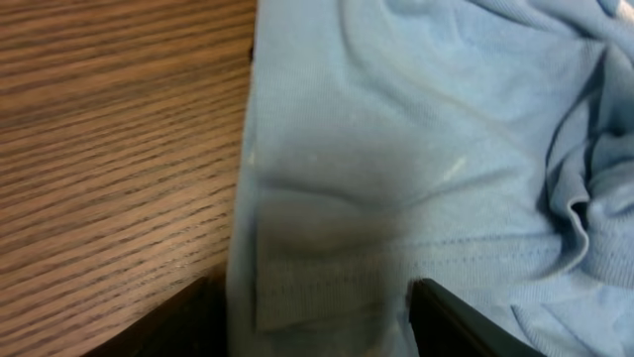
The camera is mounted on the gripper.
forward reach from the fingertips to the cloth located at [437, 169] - 23 mm
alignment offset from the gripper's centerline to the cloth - Right 39 mm / up 31 mm
